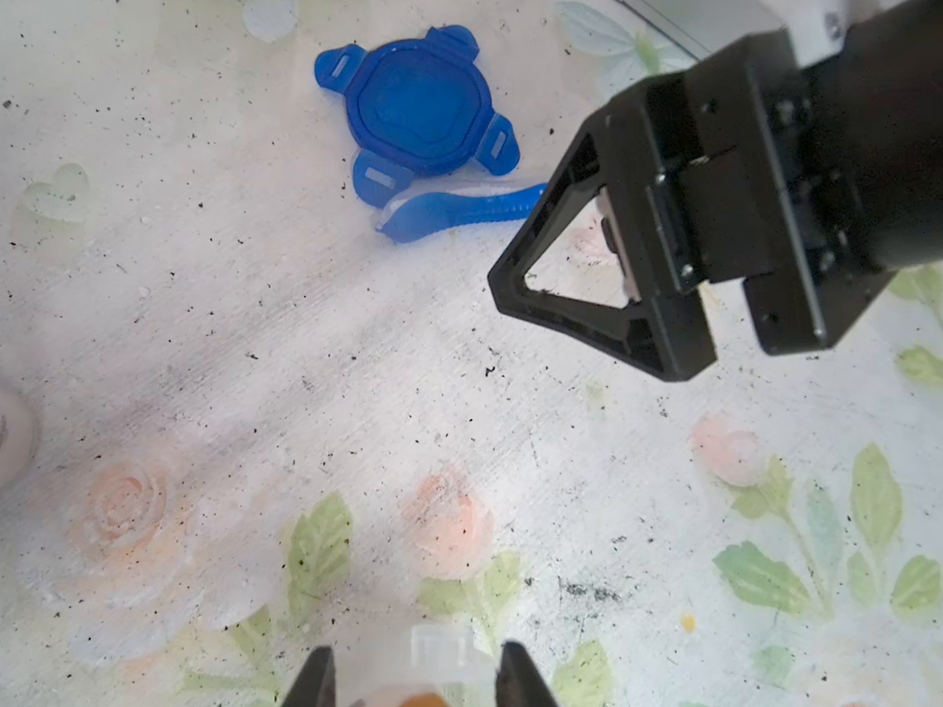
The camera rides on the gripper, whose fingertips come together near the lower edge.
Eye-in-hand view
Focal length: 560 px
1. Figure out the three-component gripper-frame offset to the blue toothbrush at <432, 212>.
0.2 inches to the right, 0.8 inches up, 9.7 inches forward
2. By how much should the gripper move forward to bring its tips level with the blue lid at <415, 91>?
approximately 12.0 inches
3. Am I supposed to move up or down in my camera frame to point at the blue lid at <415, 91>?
up
